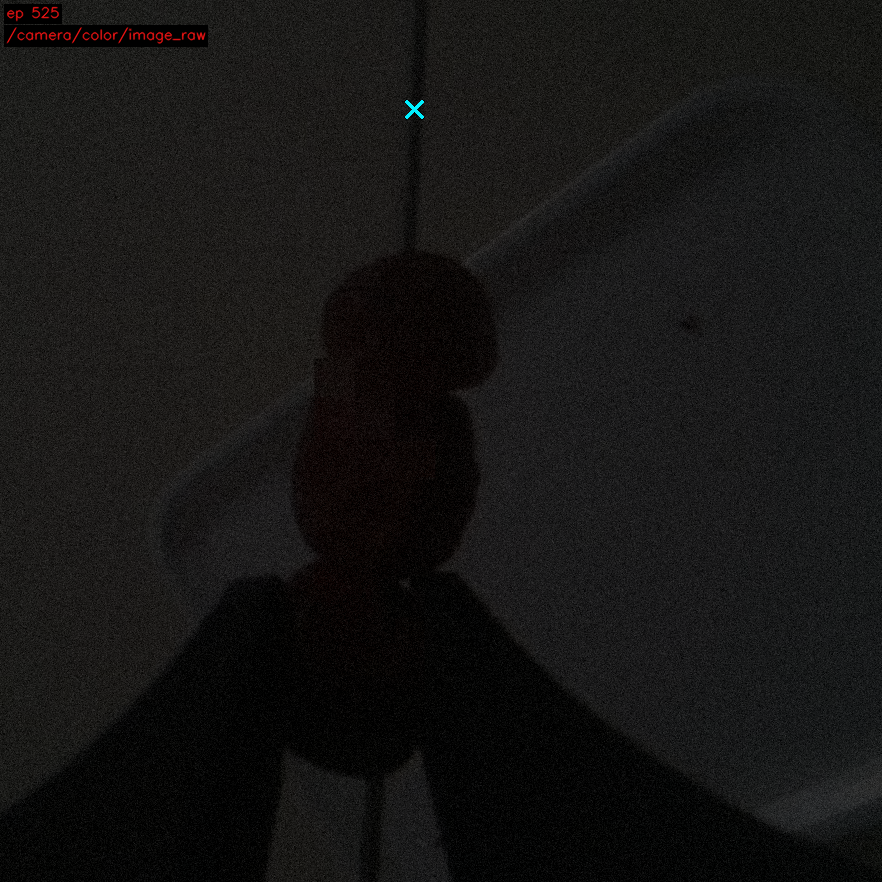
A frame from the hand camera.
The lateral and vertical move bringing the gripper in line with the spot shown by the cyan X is 2.3 cm right and 5.8 cm up.
